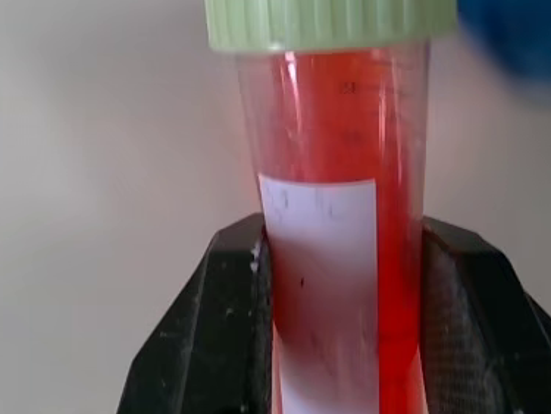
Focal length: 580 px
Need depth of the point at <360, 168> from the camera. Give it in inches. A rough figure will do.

3 in or so.

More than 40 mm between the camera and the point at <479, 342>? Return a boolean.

True

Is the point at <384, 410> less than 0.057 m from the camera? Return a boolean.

False

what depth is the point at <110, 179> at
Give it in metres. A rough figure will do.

Roughly 0.10 m from the viewpoint.

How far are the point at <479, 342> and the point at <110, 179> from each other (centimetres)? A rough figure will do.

That's roughly 7 cm.

